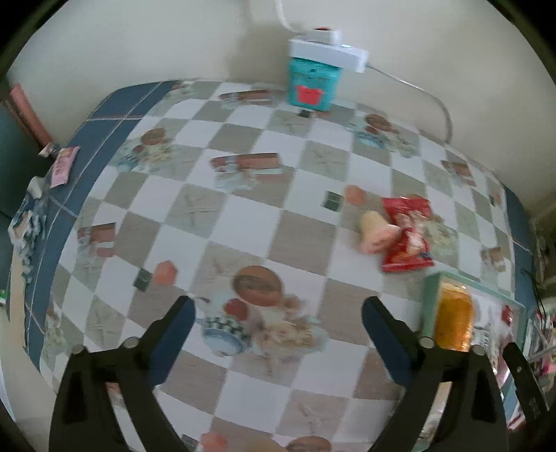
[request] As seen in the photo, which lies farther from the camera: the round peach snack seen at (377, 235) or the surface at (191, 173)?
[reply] the surface at (191, 173)
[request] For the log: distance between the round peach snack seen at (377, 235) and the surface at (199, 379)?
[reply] 235 millimeters
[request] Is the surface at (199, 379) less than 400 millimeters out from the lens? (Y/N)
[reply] Y
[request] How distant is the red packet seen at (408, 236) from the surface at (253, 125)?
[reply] 263 millimeters
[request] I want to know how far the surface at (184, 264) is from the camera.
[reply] 217 millimeters
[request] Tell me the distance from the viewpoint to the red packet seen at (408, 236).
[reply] 195 millimeters
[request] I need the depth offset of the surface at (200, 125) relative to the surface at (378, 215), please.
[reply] 78 millimeters
